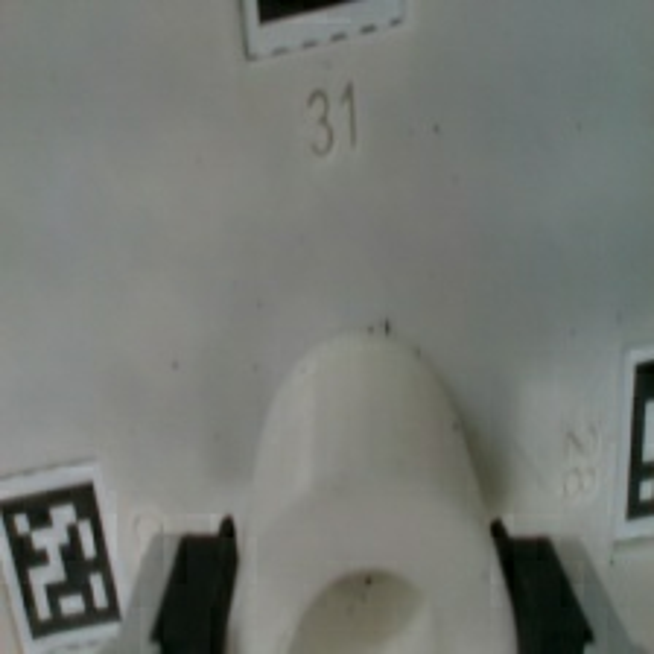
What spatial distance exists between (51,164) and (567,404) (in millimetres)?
101

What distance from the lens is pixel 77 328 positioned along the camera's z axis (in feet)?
0.290

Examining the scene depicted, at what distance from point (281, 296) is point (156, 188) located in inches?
0.98

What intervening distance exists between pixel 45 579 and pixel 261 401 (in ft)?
0.173

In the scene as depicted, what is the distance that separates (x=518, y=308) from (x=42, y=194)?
89mm

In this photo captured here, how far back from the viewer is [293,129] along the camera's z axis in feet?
0.268

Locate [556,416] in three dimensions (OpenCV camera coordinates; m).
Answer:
(0.045, 0.011, 0.094)

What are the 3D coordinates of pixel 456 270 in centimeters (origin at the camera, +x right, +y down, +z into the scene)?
(2.4, -0.6, 8.7)

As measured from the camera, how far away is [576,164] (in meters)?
0.083

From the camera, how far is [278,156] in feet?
0.271

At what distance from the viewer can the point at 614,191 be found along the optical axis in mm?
85

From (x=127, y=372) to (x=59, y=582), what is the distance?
3.3 centimetres

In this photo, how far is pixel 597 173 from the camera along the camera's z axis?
84 millimetres

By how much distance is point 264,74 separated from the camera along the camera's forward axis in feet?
0.261

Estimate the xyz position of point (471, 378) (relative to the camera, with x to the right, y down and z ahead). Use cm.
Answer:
(2.8, 0.6, 9.2)

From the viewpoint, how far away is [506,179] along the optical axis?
0.275 feet

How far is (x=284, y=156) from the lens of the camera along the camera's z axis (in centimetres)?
8.3
